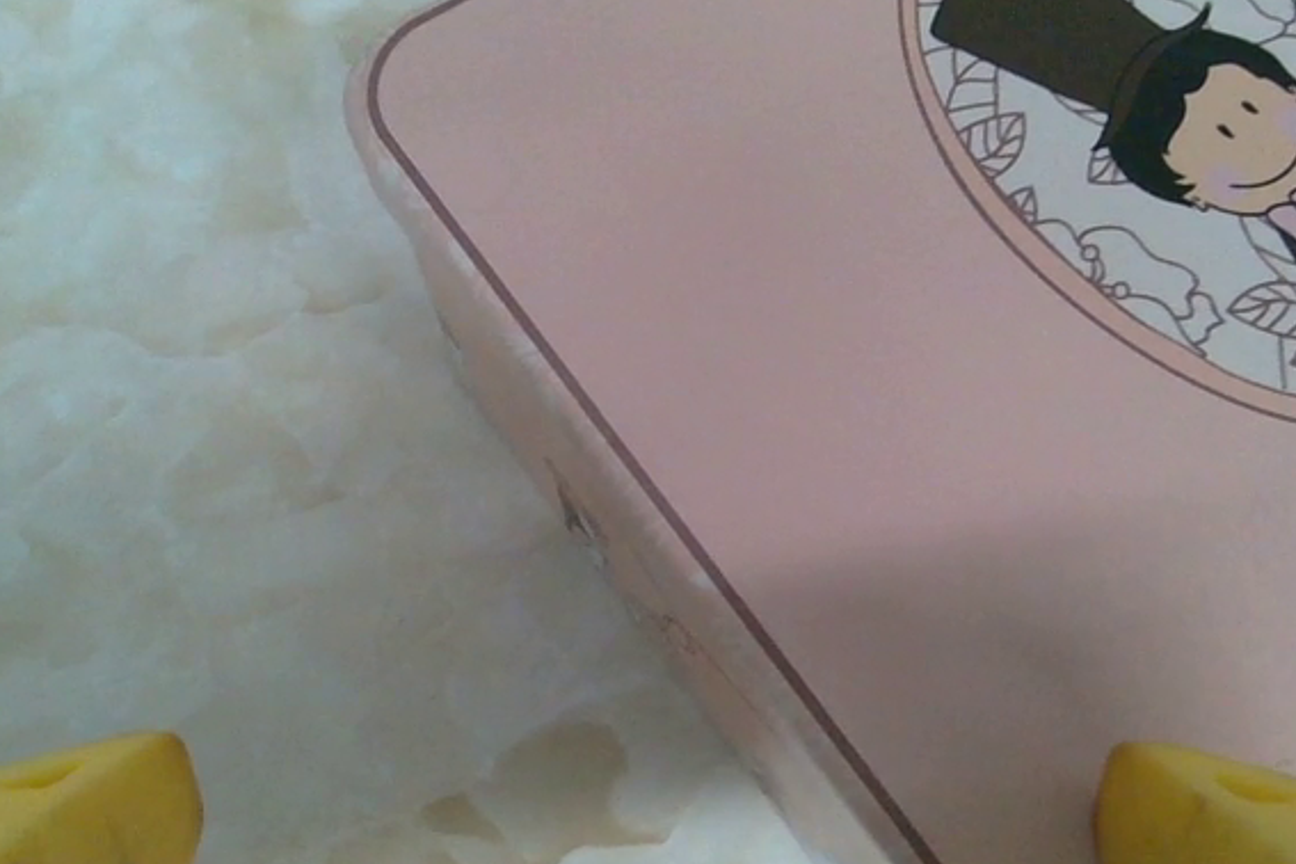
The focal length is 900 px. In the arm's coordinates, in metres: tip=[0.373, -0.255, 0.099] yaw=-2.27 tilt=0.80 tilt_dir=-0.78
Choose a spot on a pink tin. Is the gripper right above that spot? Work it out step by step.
Pink tin: pixel (835, 428)
Spot straight below the gripper: (606, 781)
Error right in the picture ~ 0.025 m
Error up in the picture ~ 0.043 m
Picture right, in the arm's axes = (cos(yaw), sin(yaw)) = (cos(-2.27), sin(-2.27)) = (-0.644, -0.765)
Picture up, in the arm's axes = (-sin(yaw), cos(yaw)) = (0.765, -0.644)
Move = error right * picture right + error up * picture up = 0.025 * (-0.644, -0.765) + 0.043 * (0.765, -0.644) = (0.017, -0.047) m
New position = tip + move = (0.373, -0.255) + (0.017, -0.047) = (0.390, -0.302) m
Distance to move = sqrt(0.017**2 + (-0.047)**2) = 0.050 m
Lined up (within 0.02 m)? 0.050 >= 0.02, so no
